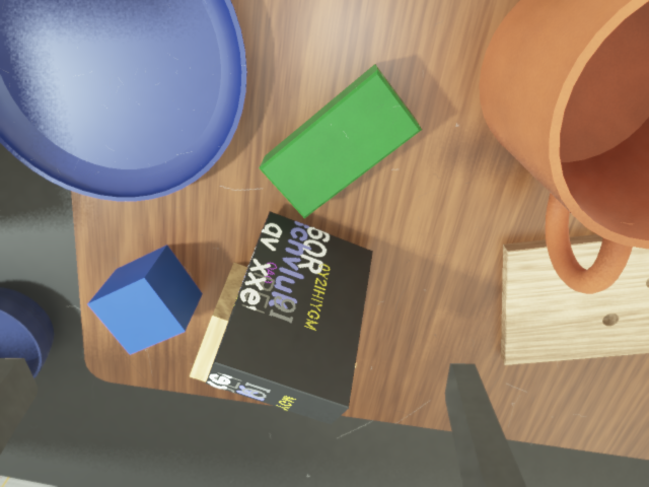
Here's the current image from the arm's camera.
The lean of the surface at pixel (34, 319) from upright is 11°.
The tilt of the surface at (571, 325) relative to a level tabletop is 0°.
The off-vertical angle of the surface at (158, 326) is 90°.
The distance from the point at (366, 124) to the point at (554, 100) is 8.5cm.
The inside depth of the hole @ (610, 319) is 0.6cm.
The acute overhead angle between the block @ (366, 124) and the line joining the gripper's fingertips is 39°.
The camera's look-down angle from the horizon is 63°.
